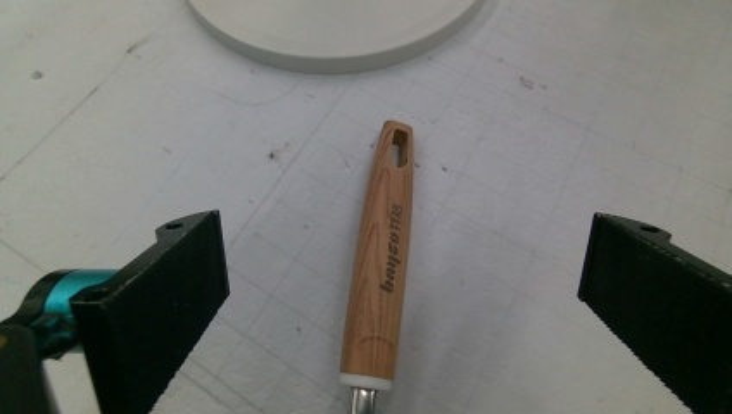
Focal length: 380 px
Question: Please compare the point at (366, 266) and the point at (247, 163) and say which is nearer to the camera.
Answer: point at (366, 266)

Question: Let me check the distance from the point at (63, 145) to the point at (612, 202). In centimeters, please. Just the number.
Answer: 29

Question: How far does the point at (710, 242) sit from the point at (366, 266)? In centimeters, please. Just the number.
Answer: 16

Question: The point at (560, 95) from the point at (247, 163), distance? In centimeters, please. Just the number.
Answer: 17

Question: The point at (63, 145) nearer to the lens than the point at (283, 332)?
Answer: No.

Question: Work out how much farther the point at (560, 95) lies from the camera than the point at (710, 242) does. In centimeters, please. Just the number.
Answer: 3

